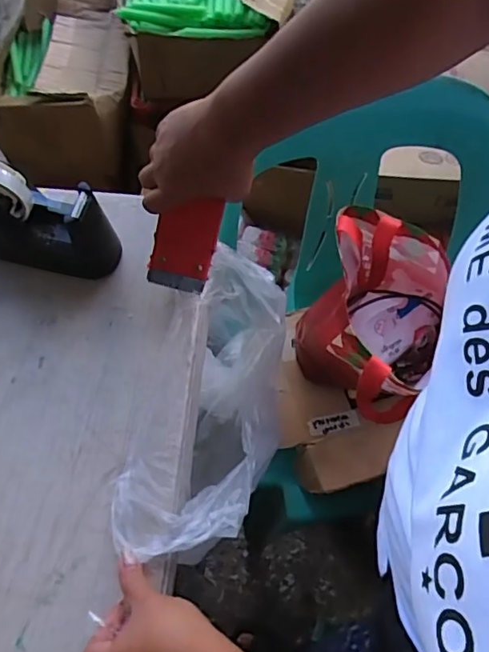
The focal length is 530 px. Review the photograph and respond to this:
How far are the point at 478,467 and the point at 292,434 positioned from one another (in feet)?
1.855

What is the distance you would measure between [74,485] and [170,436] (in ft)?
0.307

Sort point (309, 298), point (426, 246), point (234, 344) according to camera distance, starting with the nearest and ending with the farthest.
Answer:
point (426, 246)
point (234, 344)
point (309, 298)

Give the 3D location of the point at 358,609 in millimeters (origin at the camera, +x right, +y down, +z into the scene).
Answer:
(229, 571, 1093)

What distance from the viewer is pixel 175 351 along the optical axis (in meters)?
0.525

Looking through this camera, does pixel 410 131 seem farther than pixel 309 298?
No

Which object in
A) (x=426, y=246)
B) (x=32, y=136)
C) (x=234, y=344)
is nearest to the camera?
(x=426, y=246)

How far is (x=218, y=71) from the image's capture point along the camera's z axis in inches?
43.26

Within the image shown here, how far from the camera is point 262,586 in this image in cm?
111.6

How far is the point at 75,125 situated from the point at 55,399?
782 mm

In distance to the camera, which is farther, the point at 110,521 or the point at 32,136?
the point at 32,136

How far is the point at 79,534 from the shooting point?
46.4 cm

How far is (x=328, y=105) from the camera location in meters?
0.369

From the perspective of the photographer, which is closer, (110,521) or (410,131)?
(110,521)

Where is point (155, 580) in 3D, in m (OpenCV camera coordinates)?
(-0.074, 0.210, 0.446)

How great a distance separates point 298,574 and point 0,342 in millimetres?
864

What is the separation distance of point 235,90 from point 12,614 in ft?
1.484

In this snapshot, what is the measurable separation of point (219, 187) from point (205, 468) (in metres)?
0.338

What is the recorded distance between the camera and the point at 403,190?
101.7cm

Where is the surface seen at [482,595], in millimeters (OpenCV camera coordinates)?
(72, 82, 164)

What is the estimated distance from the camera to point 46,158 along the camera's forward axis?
1150 millimetres

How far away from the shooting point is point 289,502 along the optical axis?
0.772m

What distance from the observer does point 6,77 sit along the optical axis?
4.072ft
